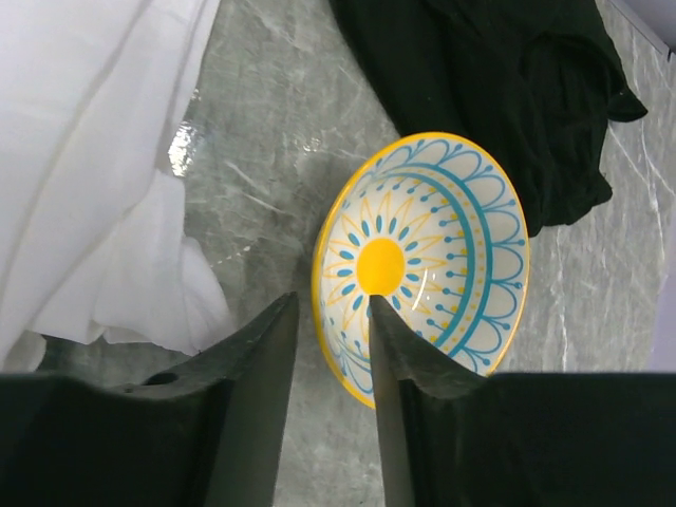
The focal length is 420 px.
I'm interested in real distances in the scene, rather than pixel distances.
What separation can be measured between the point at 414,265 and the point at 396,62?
10.6 cm

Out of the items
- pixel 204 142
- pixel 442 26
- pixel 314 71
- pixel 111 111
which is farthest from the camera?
pixel 442 26

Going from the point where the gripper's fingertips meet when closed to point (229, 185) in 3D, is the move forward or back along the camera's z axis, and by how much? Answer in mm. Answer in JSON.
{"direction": "forward", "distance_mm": 34}

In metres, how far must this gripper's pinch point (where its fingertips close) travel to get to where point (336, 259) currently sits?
0.054

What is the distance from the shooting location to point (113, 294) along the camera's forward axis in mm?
118

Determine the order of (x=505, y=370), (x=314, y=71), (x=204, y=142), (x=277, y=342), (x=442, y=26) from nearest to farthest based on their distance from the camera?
(x=277, y=342), (x=204, y=142), (x=314, y=71), (x=442, y=26), (x=505, y=370)

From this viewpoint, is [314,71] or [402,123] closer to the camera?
[314,71]

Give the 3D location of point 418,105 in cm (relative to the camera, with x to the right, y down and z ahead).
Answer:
(3.9, -7.8, 22.1)

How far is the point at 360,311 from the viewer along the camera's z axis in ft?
0.694

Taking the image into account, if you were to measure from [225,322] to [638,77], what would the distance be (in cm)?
41.5

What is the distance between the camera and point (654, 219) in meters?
0.404

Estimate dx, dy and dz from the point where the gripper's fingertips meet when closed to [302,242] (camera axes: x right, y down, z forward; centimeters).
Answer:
(-1.6, -2.3, 5.5)

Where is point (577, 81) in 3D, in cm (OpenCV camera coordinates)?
(16.4, -12.0, 29.2)

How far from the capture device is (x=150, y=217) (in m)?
0.127

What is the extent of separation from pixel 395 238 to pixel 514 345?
0.147 metres

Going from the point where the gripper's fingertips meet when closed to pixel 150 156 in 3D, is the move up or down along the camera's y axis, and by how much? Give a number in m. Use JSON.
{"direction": "up", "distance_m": 0.049}

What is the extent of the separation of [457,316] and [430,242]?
0.139 feet

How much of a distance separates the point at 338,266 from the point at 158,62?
0.113m

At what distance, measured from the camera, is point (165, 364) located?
175mm

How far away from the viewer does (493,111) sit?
22.4 cm

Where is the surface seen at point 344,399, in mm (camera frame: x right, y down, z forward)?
(-1, 81, 225)

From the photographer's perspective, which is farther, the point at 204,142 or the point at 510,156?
the point at 510,156

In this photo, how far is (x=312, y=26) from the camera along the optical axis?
0.198 m

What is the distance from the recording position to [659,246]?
1.360 ft

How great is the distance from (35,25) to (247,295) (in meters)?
0.121

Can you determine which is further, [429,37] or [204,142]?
[429,37]

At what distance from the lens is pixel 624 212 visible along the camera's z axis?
37.2cm
